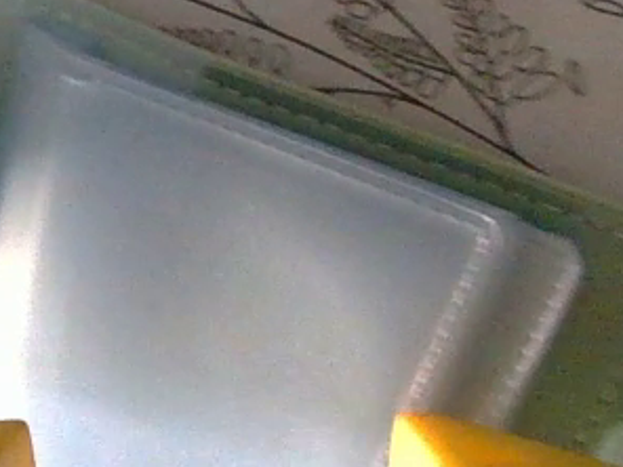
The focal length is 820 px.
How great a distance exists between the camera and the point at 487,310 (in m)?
0.10

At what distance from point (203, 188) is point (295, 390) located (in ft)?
0.09

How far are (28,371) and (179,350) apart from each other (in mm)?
23

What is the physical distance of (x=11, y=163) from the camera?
0.10 meters

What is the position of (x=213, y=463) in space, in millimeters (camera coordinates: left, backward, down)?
(14, -114, 31)

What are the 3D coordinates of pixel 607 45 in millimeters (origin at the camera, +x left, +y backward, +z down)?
(-31, -90, -20)

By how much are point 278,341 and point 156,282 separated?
17 millimetres

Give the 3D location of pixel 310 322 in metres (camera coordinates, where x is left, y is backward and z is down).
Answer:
(0.000, -0.104, 0.011)

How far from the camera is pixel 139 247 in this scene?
10.4 centimetres

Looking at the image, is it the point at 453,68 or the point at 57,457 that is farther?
the point at 57,457

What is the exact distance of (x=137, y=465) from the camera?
11.6cm

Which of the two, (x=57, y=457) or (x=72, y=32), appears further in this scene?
(x=57, y=457)

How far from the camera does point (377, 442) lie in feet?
0.36

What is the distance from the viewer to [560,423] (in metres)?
0.10

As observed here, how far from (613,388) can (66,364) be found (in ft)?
0.23

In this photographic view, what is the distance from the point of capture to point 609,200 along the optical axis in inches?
3.81

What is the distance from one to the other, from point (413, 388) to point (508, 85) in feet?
0.12

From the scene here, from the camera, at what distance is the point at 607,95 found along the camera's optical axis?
9.2 centimetres

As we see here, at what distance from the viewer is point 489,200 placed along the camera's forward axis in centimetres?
9.6

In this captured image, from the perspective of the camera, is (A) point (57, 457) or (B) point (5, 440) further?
(A) point (57, 457)

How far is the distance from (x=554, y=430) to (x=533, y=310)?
1.7cm
